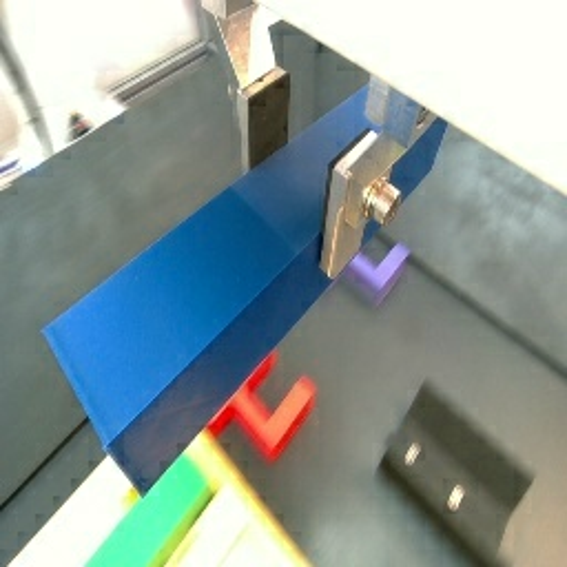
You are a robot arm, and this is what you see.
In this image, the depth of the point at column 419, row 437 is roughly 38.7 centimeters.
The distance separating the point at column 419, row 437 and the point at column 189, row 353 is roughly 35.1 centimeters.
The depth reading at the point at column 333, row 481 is 37.3 centimeters.
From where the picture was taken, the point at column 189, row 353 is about 11.3 centimeters away.
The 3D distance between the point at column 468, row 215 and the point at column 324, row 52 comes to 33.0 centimeters.
